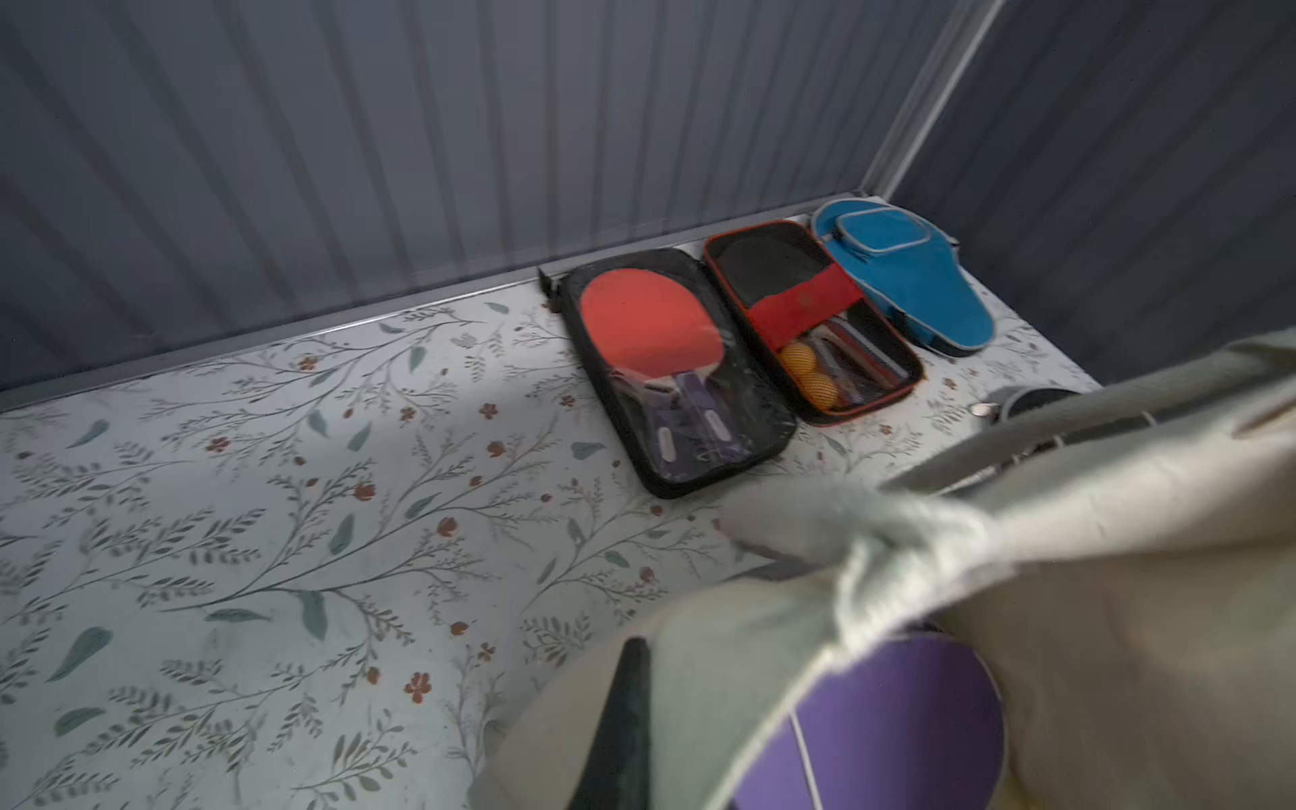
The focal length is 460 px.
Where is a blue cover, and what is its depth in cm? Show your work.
Location: (893, 251)
Opposite edges: (844, 198), (981, 347)
Apparent size = √((981 - 844)² + (347 - 198)²) = 202 px
True size ≈ 28.1 cm
Distance = focal length · true size / apparent size = 460 · 28.1 / 202 = 64.0 cm
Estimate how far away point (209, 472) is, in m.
0.362
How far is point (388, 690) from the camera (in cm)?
30.4
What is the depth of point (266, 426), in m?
0.389
